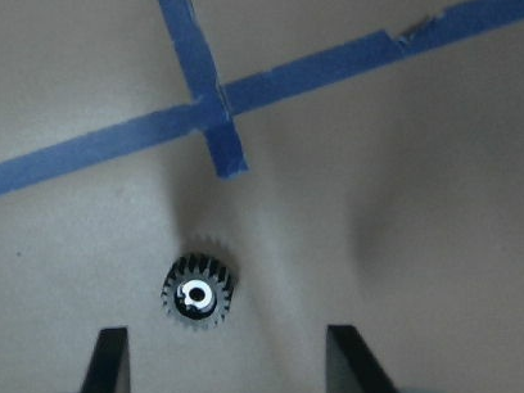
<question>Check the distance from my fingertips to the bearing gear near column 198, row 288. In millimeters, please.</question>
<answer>32</answer>
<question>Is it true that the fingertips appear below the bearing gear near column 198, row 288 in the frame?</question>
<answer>yes</answer>
